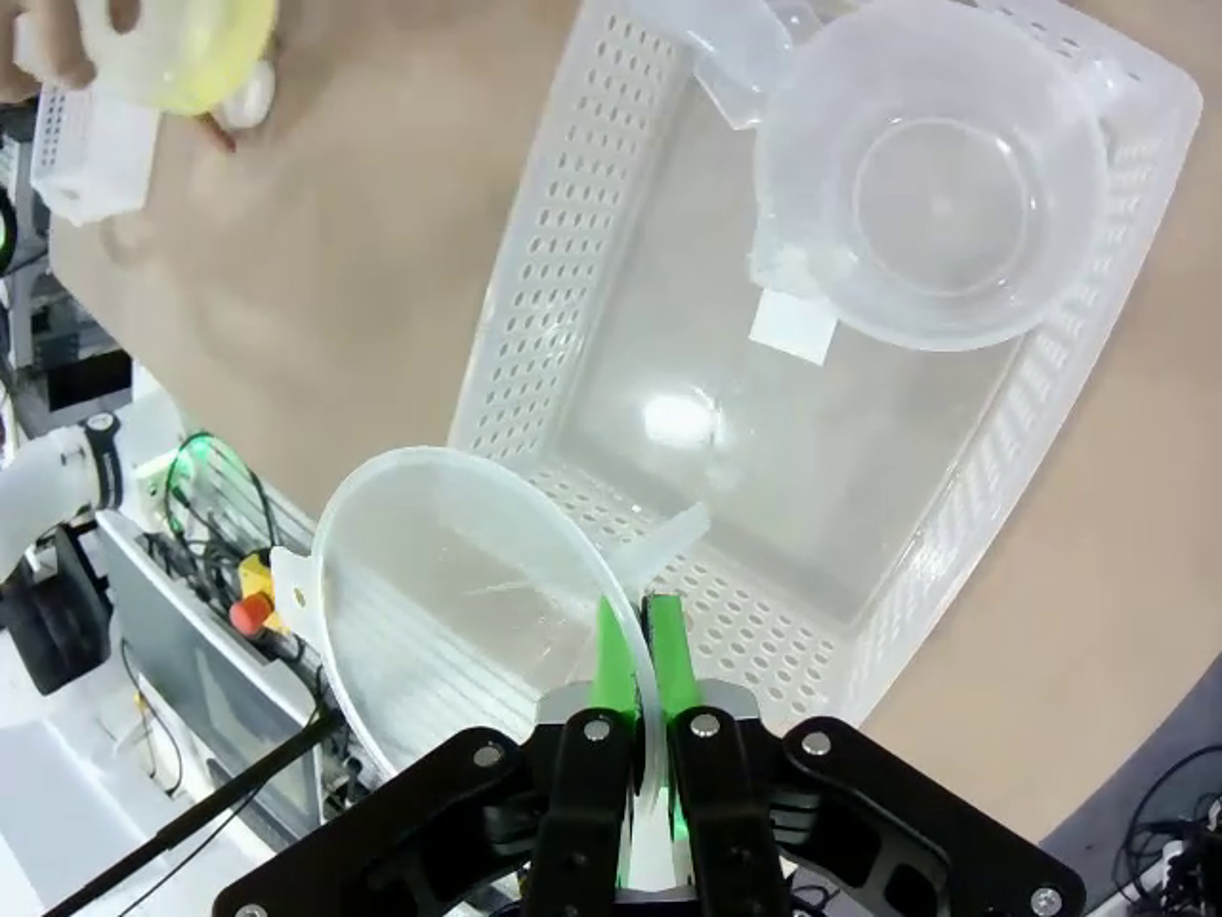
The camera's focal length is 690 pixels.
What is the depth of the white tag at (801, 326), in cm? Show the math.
Actual size ≈ 3.4 cm
Edge pixels: (757, 313), (830, 335)
Apparent size = √((830 − 757)² + (335 − 313)²) = 76 px
Depth = focal length × actual size / apparent size = 690 × 3.4 / 76 = 30.9 cm
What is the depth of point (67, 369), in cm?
182.5
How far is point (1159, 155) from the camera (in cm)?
16.0
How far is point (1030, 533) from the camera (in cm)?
27.1
